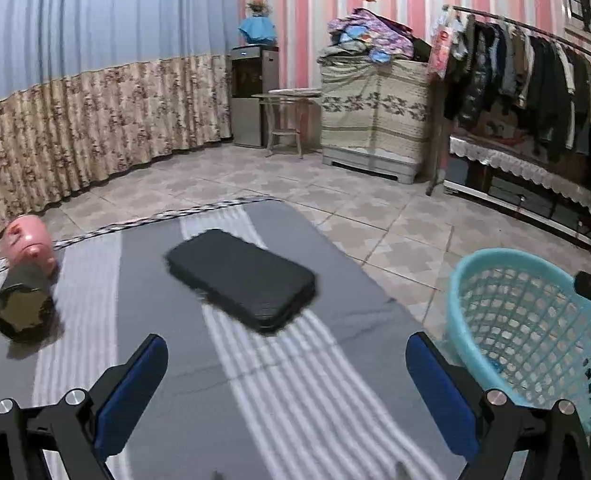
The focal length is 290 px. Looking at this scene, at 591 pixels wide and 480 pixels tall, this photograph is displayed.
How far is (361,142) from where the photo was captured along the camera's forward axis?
1.981 m

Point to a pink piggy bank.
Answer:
(30, 245)

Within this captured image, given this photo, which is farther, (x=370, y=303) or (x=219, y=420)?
(x=370, y=303)

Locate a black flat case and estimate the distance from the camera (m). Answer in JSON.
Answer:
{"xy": [243, 278], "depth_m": 0.263}

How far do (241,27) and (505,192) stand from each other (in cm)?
265.6

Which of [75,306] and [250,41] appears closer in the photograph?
[75,306]

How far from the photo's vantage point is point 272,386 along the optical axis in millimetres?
186

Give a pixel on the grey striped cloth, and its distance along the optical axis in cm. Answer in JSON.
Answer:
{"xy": [285, 427], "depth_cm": 15.7}

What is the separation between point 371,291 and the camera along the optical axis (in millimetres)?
275

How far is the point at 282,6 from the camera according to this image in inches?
85.77

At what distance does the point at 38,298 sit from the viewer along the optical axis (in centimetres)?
19.0

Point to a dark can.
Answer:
(23, 307)

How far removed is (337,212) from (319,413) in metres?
1.399

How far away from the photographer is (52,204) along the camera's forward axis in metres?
1.733

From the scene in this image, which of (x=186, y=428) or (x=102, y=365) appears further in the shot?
(x=102, y=365)

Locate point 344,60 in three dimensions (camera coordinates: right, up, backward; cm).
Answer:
(35.1, 126.2, -175.4)

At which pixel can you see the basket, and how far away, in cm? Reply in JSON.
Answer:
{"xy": [522, 314], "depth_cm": 30.9}

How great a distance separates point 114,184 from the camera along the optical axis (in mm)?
1992

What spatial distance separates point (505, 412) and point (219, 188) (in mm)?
1873

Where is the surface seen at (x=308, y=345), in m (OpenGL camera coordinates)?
(0.011, -0.082, -0.218)

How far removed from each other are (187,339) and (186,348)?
0.40 inches

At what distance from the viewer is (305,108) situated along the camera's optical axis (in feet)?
7.939
